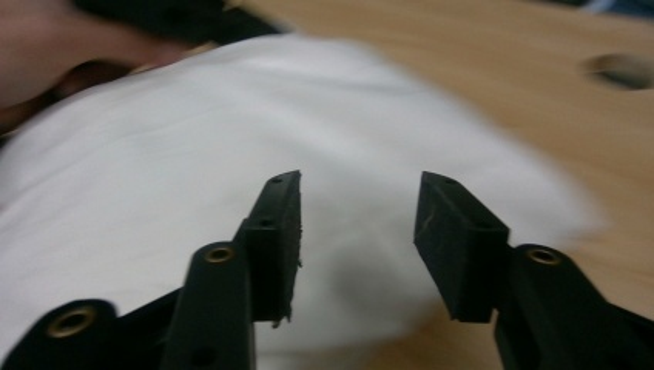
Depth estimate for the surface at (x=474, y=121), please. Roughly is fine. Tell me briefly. Its depth is about 10in.
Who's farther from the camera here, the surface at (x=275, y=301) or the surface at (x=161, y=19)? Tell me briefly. The surface at (x=161, y=19), by depth.
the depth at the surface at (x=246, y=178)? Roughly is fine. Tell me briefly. Somewhere near 9in.
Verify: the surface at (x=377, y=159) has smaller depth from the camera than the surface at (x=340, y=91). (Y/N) Y
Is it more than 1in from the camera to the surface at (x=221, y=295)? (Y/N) Y
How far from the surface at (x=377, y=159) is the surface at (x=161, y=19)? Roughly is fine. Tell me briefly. Straight line: 6in.
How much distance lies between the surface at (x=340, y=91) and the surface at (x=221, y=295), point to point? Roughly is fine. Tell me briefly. About 9in, straight-line.
